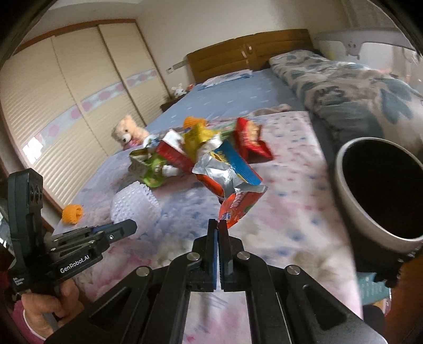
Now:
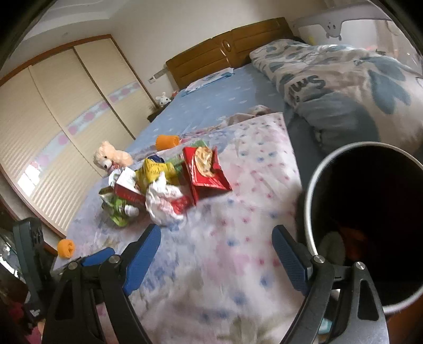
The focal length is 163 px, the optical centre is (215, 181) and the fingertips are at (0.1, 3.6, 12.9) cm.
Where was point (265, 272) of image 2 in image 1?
[314, 215]
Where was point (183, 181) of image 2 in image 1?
[231, 147]
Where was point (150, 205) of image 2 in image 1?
[200, 163]
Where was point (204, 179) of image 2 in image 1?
[252, 146]
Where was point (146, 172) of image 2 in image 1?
[197, 134]
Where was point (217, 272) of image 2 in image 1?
[271, 217]
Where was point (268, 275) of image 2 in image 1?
[317, 217]
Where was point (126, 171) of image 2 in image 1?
[170, 134]
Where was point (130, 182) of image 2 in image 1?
[174, 143]
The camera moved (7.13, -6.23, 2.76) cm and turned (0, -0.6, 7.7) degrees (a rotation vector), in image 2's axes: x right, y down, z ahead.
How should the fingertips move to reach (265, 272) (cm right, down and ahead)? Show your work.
Match in image 1: (314, 215)
Lens distortion: too large to triangulate
Depth by eye: about 13.0 cm
Right of the camera: about 4.7 cm
Down from the camera: about 8.5 cm
From the fingertips = (right, down, depth) - fingertips = (4.7, 8.5, 13.0) - (0.1, 3.6, 12.9) = (4.6, 4.9, 0.1) cm
Between the fingers? no
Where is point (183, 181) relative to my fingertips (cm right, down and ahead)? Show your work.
Match in image 1: (231, 147)
Lens distortion: small
With the camera's turn undone = (231, 147) rotated by (0, 0.6, -7.7) degrees = (228, 145)
Disparity in x = 228 - 183 = 45 px
Pixels from centre = 228 - 215 = 13 px
Depth = (focal length * move right - pixels from centre * move ahead) / disparity = (163 * 7.13 - 13 * 2.76) / 45 = (1162.19 - 35.88) / 45 = 1126.31 / 45 = 25.0 cm
Right of the camera = (x - centre x) * depth / focal length = (183 - 215) * 25.0 / 163 = -4.9 cm
Down from the camera = (y - centre y) * depth / focal length = (181 - 181) * 25.0 / 163 = 0.0 cm
From the fingertips = (right, down, depth) - fingertips = (-4.9, 0.0, 25.0) - (0.1, 3.6, 12.9) = (-5.0, -3.6, 12.1) cm
Between the fingers? no
